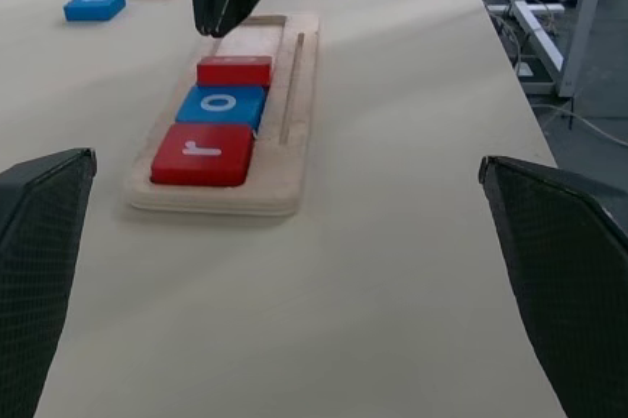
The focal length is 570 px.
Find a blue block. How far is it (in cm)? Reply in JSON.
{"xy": [100, 6], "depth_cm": 35.4}
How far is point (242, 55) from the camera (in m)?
0.264
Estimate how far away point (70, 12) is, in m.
0.358
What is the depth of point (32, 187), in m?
0.075
